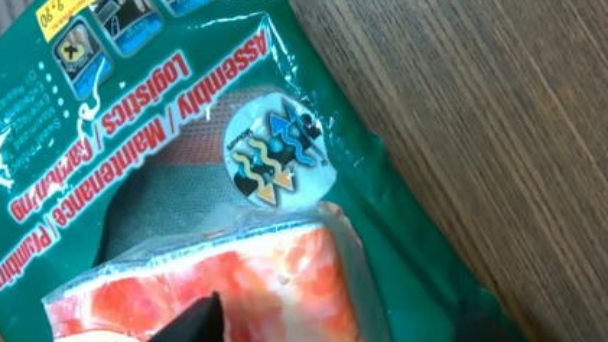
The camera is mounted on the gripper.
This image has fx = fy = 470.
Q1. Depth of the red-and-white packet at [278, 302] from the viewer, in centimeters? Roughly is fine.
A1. ~10 cm

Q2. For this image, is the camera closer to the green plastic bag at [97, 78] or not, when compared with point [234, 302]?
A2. No

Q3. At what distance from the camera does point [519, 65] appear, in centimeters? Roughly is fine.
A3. ~12 cm

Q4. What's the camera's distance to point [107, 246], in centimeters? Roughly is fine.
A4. ~14 cm

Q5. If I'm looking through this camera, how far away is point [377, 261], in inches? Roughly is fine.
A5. ~5 in

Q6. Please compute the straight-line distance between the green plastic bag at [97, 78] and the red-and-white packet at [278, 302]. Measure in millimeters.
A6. ~80 mm

